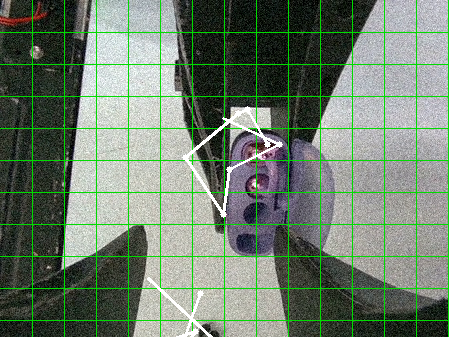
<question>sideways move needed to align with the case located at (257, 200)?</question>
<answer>2.2cm to the right.</answer>
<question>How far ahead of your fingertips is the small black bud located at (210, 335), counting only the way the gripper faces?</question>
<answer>Approximately 5.0cm.</answer>
